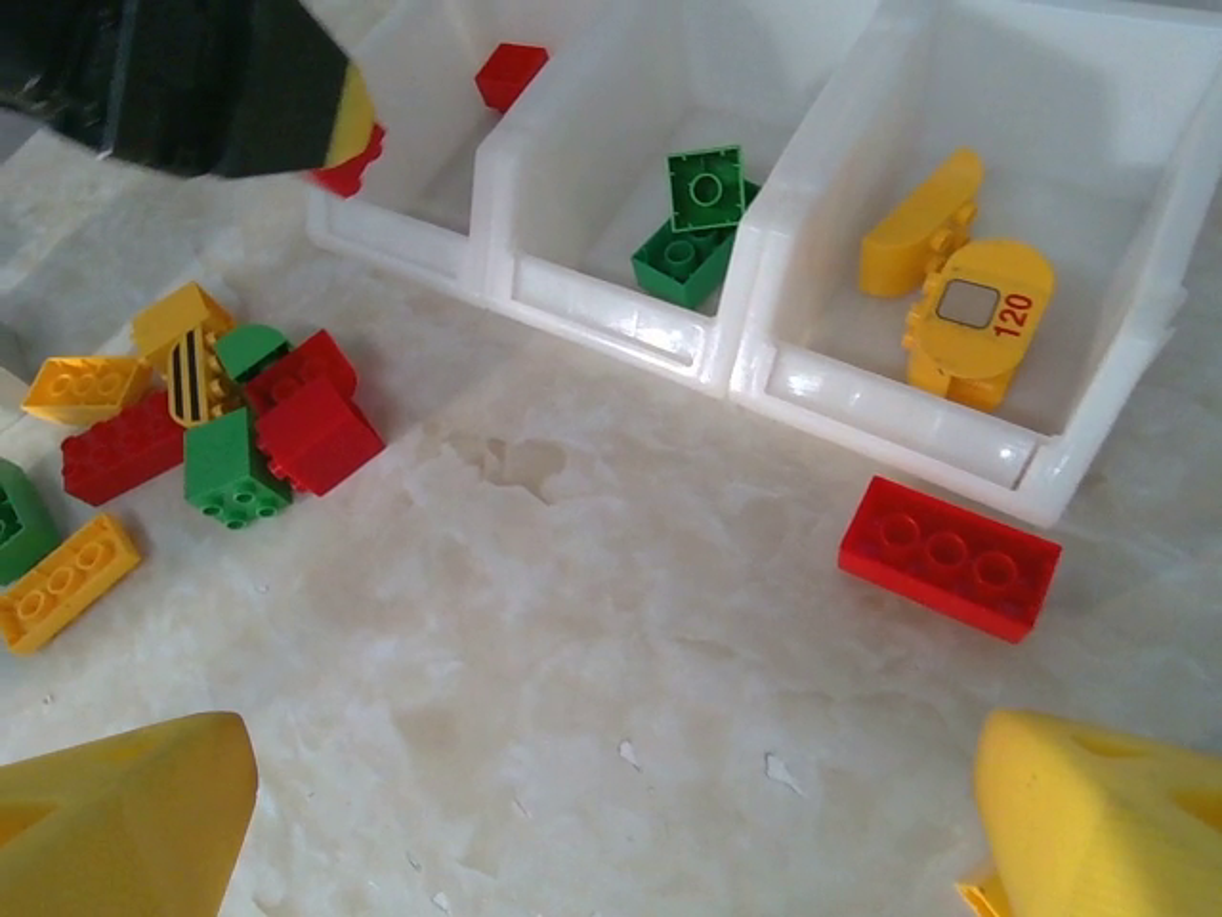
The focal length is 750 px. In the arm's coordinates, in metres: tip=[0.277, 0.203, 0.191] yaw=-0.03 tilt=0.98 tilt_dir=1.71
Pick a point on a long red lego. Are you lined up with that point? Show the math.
Long red lego: at (949, 554)
Going straight down, the gripper lands at: (741, 835)
Error right in the picture ≈ 0.079 m
Error up in the picture ≈ 0.083 m
Picture right, in the arm's axes = (cos(yaw), sin(yaw)) = (cos(-0.03), sin(-0.03)) = (1.000, -0.030)
Picture up, in the arm's axes = (-sin(yaw), cos(yaw)) = (0.030, 1.000)
Move = error right * picture right + error up * picture up = 0.079 * (1.000, -0.030) + 0.083 * (0.030, 1.000) = (0.081, 0.081) m
Target = tip + move = (0.277, 0.203) + (0.081, 0.081) = (0.358, 0.284) m
Distance to move = sqrt(0.081^2 + 0.081^2) = 0.115 m
Lined up (within 0.02 m)? 0.115 >= 0.02, so no
